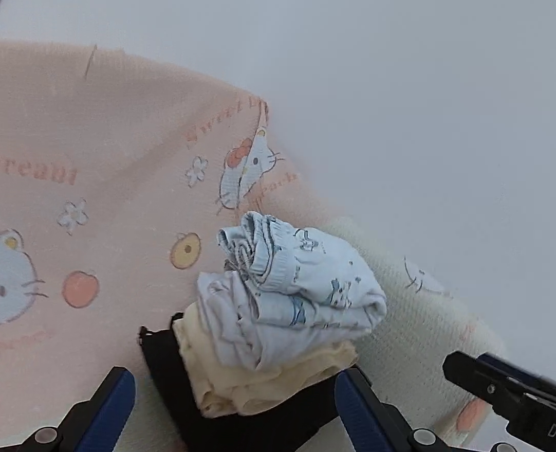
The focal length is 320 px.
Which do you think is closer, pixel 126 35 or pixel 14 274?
pixel 14 274

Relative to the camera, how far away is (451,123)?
472mm

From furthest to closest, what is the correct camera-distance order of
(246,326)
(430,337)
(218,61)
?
(218,61) → (430,337) → (246,326)

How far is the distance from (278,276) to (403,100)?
0.442 m

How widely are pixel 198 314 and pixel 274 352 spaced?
101mm

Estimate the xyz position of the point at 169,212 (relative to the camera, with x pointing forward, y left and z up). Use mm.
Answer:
(555, 197, 29)

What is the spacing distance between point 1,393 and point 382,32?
845mm

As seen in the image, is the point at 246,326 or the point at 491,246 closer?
the point at 246,326

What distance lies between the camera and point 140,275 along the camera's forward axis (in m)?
0.497

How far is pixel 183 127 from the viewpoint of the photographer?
567 millimetres

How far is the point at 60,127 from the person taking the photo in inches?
15.29

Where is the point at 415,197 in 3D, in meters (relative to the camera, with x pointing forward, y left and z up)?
(0.499, -0.232, 0.055)

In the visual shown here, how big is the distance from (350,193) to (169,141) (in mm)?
344

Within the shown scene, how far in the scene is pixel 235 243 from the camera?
311 mm

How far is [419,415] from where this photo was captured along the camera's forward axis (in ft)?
1.228

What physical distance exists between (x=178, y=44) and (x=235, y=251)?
1.618 feet

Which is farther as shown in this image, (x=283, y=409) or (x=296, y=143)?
(x=296, y=143)

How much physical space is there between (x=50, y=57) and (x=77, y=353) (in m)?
0.449

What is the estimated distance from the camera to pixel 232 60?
0.658 meters

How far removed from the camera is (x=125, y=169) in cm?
49.1

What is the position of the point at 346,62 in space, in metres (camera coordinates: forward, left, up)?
(0.586, -0.148, 0.341)

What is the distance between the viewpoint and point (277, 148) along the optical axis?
659mm

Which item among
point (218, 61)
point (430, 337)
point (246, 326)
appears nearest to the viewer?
point (246, 326)
